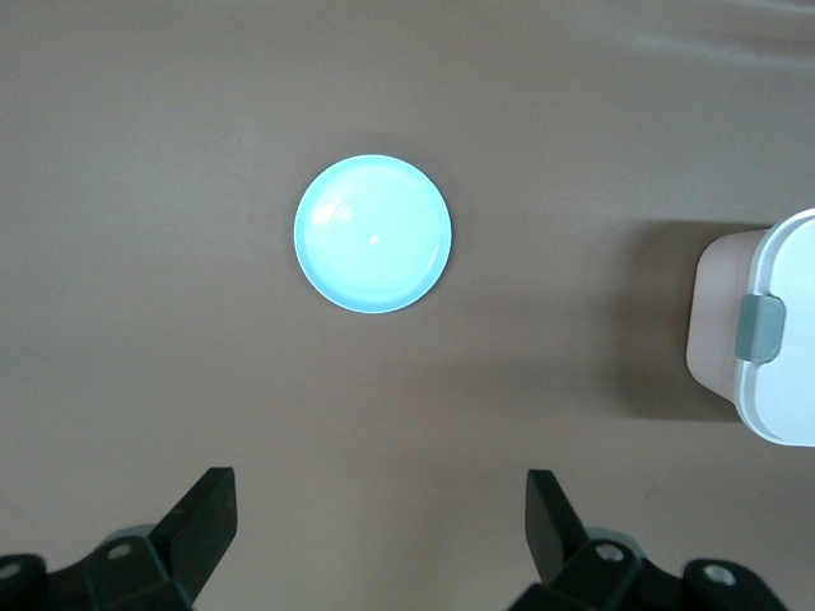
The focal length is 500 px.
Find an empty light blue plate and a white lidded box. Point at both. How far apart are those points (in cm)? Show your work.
Empty light blue plate: pixel (372, 233), depth ≈ 59.2 cm
White lidded box: pixel (764, 337), depth ≈ 47.2 cm
Difference in the image plane ≈ 40.5 cm
Depth difference = 59.2 − 47.2 = 12.0 cm
Straight-line distance = √(difference in the image plane² + depth difference²) = √(40.5² + 12.0²) = 42.2 cm
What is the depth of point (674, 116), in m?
0.595
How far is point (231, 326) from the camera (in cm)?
60.8
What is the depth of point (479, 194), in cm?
59.9
